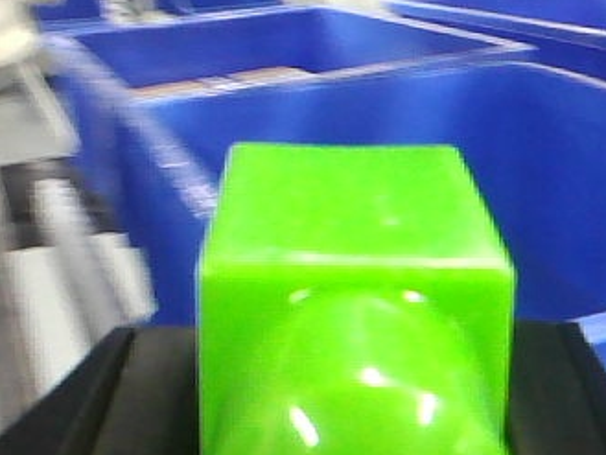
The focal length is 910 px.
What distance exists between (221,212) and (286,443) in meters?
0.027

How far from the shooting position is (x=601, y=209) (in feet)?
2.040

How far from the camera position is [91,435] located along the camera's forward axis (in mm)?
89

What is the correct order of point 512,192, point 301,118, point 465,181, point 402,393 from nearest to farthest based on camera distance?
point 402,393 < point 465,181 < point 301,118 < point 512,192

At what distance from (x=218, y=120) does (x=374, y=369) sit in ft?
1.814

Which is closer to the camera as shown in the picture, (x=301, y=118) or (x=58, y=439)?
(x=58, y=439)

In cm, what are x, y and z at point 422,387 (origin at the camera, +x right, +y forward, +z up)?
(1.1, 8.1, -1.4)

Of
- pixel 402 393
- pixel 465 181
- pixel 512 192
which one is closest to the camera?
pixel 402 393

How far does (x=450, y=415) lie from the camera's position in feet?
0.265

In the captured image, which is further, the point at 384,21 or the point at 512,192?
the point at 384,21

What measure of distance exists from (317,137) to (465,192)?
55.8 cm

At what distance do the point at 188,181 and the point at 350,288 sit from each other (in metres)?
0.364

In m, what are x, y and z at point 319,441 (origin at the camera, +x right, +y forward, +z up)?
(0.001, 0.080, -0.018)

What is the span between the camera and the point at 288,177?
10.4cm

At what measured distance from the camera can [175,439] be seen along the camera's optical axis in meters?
0.094

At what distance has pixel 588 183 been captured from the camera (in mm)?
631

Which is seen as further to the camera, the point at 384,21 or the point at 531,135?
the point at 384,21

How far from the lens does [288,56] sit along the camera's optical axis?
3.546 feet

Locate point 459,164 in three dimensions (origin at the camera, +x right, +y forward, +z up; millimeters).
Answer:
(19, 110, 8)

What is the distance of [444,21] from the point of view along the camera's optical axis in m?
1.010

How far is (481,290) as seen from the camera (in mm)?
86

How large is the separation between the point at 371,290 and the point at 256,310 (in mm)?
11
